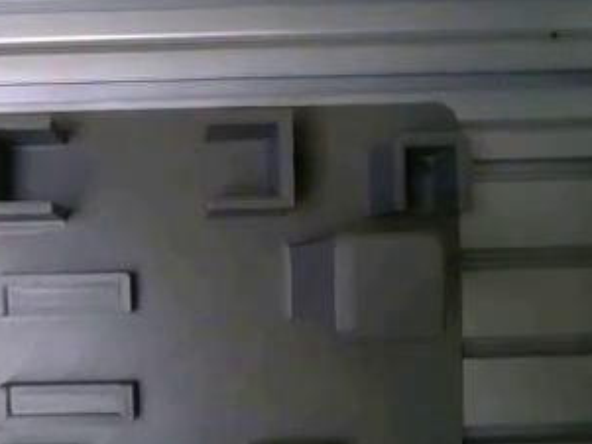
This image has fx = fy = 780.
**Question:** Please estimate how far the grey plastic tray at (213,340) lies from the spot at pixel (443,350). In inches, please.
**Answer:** Roughly 4.0 inches.

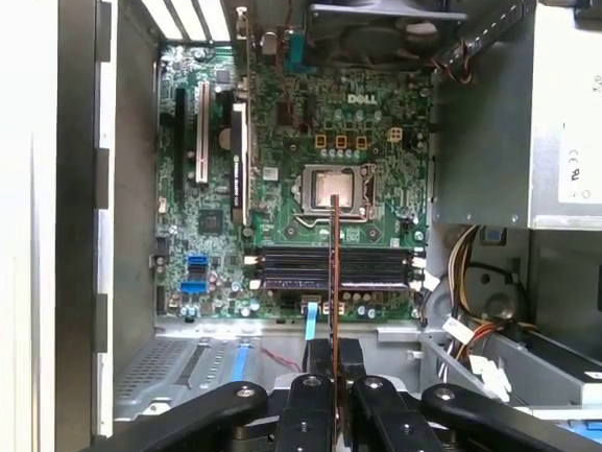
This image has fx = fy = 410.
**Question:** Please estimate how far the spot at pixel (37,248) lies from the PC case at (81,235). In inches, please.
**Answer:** Roughly 8.1 inches.

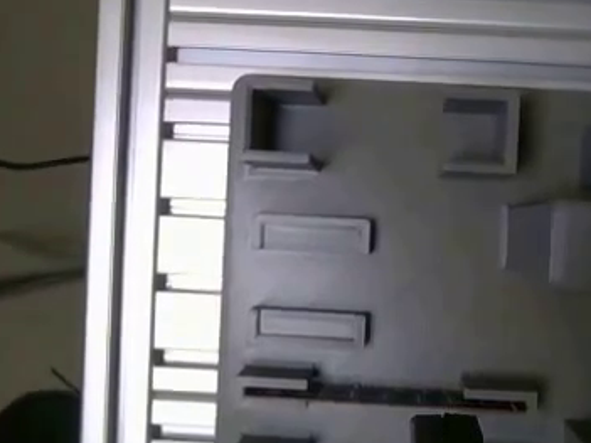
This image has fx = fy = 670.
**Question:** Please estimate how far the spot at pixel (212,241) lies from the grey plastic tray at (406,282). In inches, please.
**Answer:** Roughly 4.0 inches.

